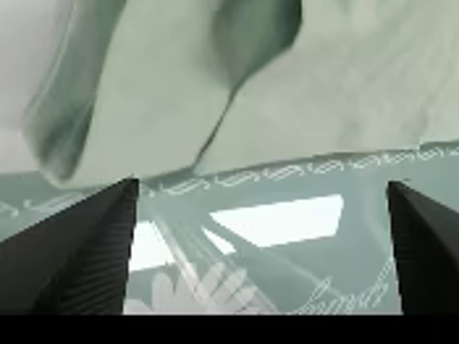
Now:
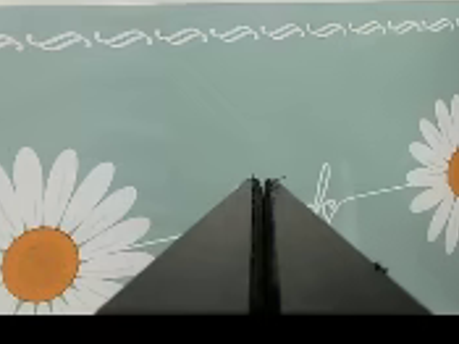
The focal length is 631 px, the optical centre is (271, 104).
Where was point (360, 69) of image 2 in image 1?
[443, 192]
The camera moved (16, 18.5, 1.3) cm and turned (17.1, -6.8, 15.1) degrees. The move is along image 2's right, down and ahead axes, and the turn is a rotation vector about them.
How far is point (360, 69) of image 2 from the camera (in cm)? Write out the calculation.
Match in image 1: (443, 192)
Lens distortion: small
Without the rotation = (443, 192) rotated by (-17.1, 6.8, -15.1) degrees = (591, 338)
Parallax in y = 338 − 69 = 269 px
Pixels from centre = 338 − 104 = 234 px
Depth = (focal length × move down − pixels from centre × move ahead) ÷ parallax = (631 × 18.5 − 234 × 1.3) ÷ 269 = (11673.5 − 304.2) ÷ 269 = 11369.3 ÷ 269 = 42.3 cm
